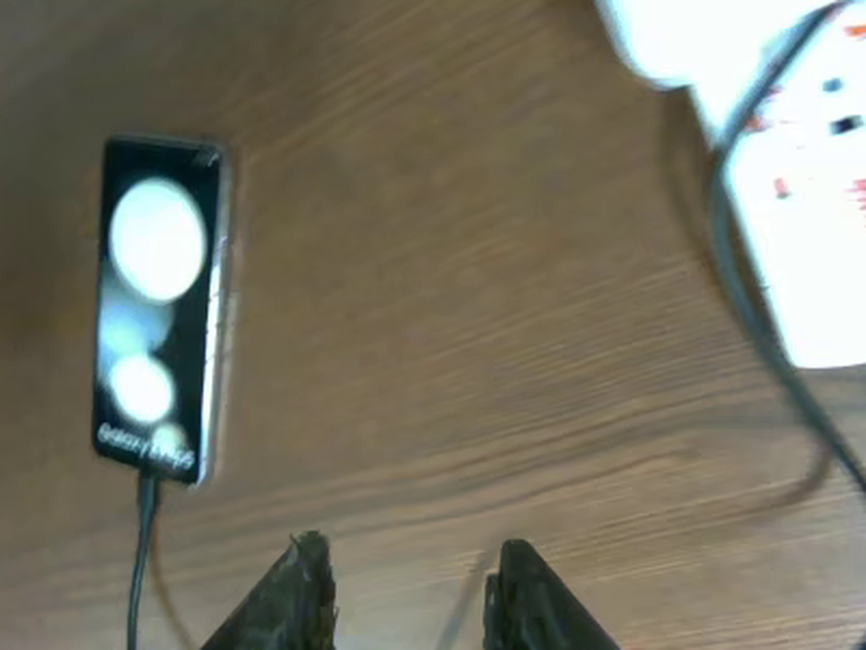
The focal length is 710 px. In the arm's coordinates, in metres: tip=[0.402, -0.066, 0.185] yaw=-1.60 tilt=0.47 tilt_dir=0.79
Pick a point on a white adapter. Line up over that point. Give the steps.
White adapter: pixel (864, 198)
Going straight down, the gripper lands at: (593, 353)
Offset right in the image ≈ 0.082 m
Offset up in the image ≈ 0.058 m
Image right, in the arm's axes = (cos(yaw), sin(yaw)) = (cos(-1.60), sin(-1.60)) = (-0.029, -1.000)
Image up, in the arm's axes = (-sin(yaw), cos(yaw)) = (1.000, -0.029)
Move = offset right × image right + offset up × image up = 0.082 × (-0.029, -1.000) + 0.058 × (1.000, -0.029) = (0.056, -0.084) m
Target = tip + move = (0.402, -0.066) + (0.056, -0.084) = (0.458, -0.150) m
Length of the move = √(0.056² + (-0.084)²) = 0.101 m
Lined up already (within 0.02 m)? 0.101 ≥ 0.02, so no
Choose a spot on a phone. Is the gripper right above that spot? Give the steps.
Phone: pixel (167, 183)
Going straight down, the gripper lands at: (593, 353)
Offset right in the image ≈ -0.194 m
Offset up in the image ≈ 0.068 m
Image right, in the arm's axes = (cos(yaw), sin(yaw)) = (cos(-1.60), sin(-1.60)) = (-0.029, -1.000)
Image up, in the arm's axes = (-sin(yaw), cos(yaw)) = (1.000, -0.029)
Move = offset right × image right + offset up × image up = -0.194 × (-0.029, -1.000) + 0.068 × (1.000, -0.029) = (0.074, 0.192) m
Target = tip + move = (0.402, -0.066) + (0.074, 0.192) = (0.476, 0.126) m
Length of the move = √(0.074² + 0.192²) = 0.206 m
Lined up (within 0.02 m)? 0.206 ≥ 0.02, so no
